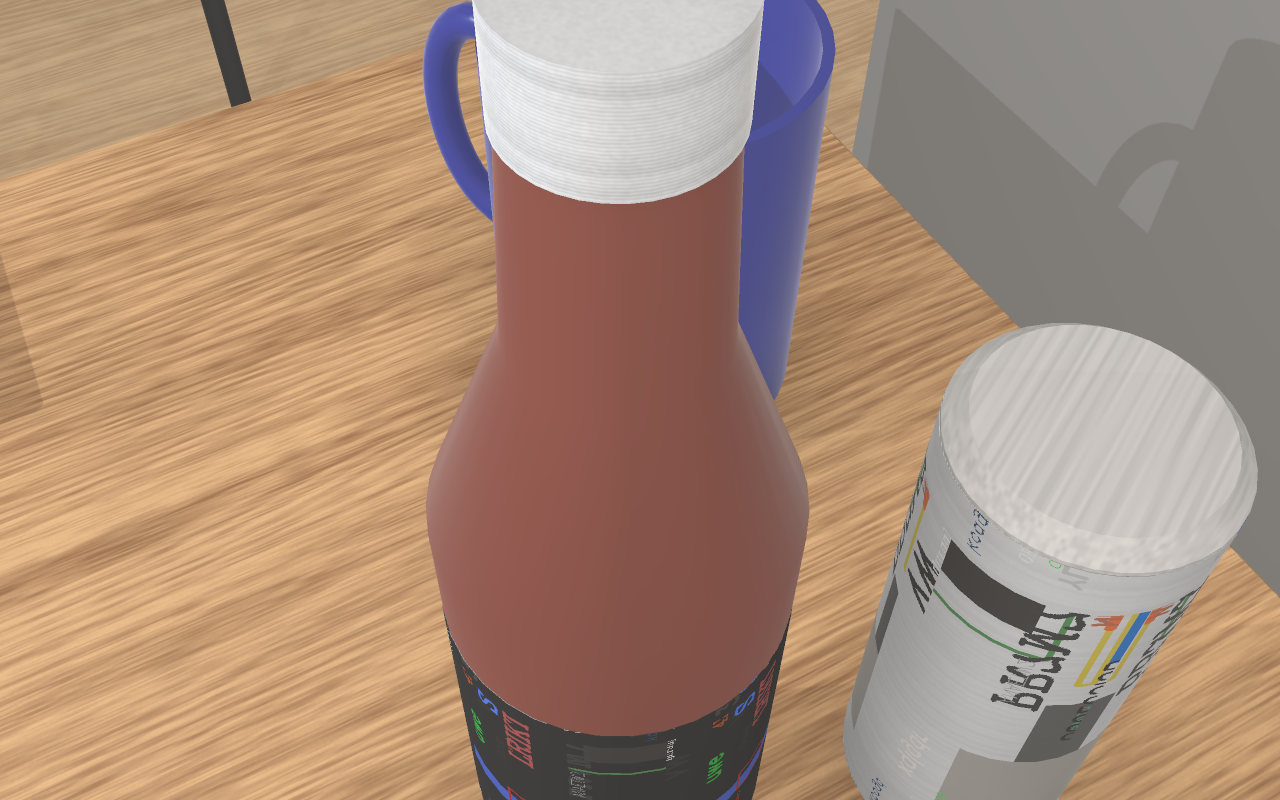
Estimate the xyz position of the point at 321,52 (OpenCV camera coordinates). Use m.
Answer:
(-0.461, -0.503, 1.922)

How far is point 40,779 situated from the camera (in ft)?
1.054

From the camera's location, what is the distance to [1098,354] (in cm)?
23.3

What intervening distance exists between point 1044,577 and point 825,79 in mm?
142

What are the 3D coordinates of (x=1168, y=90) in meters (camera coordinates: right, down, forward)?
(0.194, -0.114, 0.487)

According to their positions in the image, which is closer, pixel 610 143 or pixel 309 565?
pixel 610 143

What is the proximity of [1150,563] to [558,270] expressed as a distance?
11.5 centimetres

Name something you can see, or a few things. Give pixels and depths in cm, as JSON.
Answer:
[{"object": "can", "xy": [1042, 561], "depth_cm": 21.4}]

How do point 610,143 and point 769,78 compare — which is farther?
point 769,78

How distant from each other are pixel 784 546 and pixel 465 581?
47mm

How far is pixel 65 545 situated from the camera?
0.362 meters

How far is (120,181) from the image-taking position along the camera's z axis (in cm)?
45.2

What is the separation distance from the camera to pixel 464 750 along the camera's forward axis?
32.7 centimetres

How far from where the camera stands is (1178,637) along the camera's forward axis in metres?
0.349

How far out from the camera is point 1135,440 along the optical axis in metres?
0.221

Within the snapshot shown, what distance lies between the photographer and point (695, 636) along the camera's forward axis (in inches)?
7.46

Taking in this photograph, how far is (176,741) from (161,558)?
0.179ft

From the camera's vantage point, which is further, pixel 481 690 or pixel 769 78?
pixel 769 78
